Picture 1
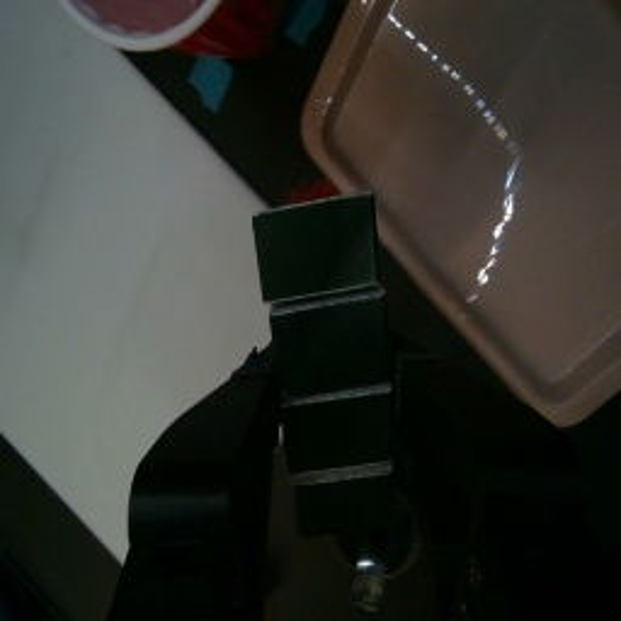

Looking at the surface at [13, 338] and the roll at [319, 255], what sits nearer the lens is the roll at [319, 255].
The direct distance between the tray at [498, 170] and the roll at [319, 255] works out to 0.18 m.
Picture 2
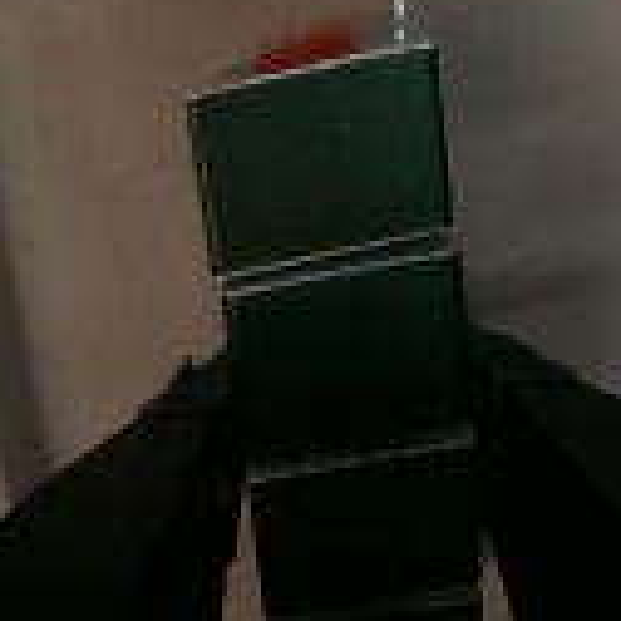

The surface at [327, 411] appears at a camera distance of 0.11 m.
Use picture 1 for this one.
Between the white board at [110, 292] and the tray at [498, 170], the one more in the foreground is the tray.
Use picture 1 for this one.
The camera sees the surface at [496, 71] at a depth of 0.22 m.
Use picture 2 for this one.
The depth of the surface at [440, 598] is 0.11 m.
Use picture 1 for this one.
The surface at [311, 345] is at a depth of 0.11 m.
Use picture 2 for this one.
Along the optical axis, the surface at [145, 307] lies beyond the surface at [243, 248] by 0.07 m.
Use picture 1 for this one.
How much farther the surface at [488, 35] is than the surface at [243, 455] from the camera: 0.14 m.
